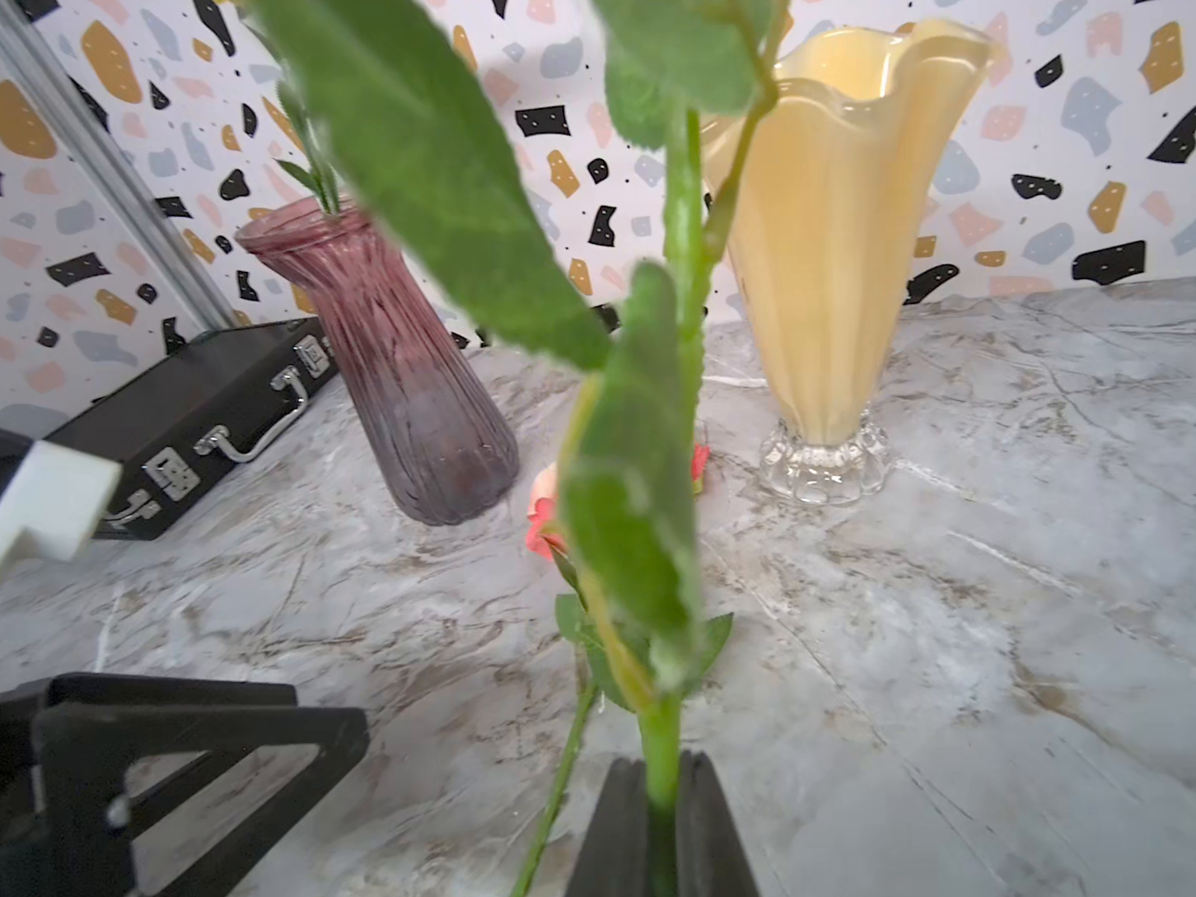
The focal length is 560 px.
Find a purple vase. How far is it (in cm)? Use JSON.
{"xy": [436, 426], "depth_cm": 39.5}
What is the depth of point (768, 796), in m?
0.251
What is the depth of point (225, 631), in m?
0.404
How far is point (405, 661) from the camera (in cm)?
35.0
